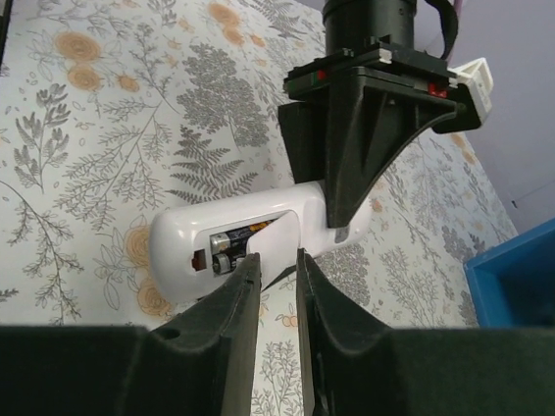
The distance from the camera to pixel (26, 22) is 35 cm.
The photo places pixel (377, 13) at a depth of 22 cm.
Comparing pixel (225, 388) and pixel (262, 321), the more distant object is pixel (262, 321).
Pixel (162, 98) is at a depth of 39 cm.
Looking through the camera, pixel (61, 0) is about 39 cm away.
